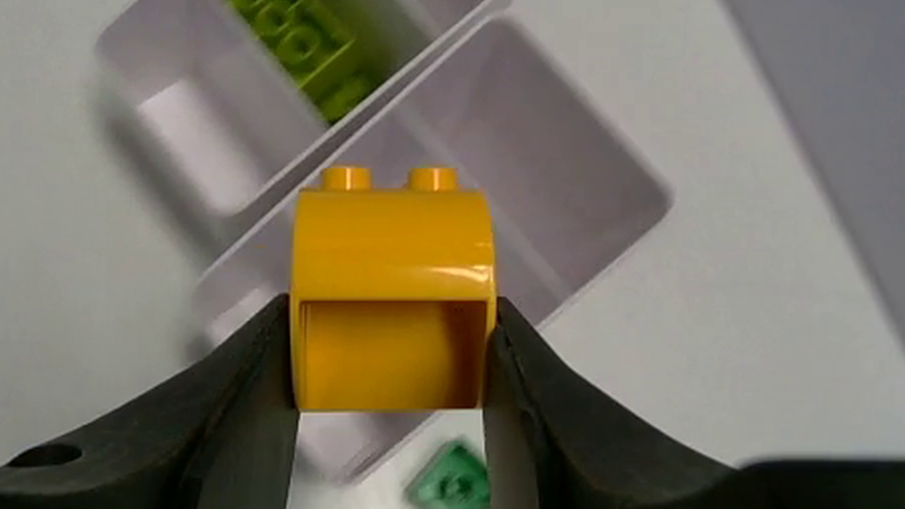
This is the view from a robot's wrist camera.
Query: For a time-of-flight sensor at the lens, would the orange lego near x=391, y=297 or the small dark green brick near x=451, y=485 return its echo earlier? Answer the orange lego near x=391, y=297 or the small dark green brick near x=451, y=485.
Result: The orange lego.
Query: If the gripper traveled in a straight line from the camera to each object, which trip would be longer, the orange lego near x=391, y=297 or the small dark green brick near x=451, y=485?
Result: The small dark green brick.
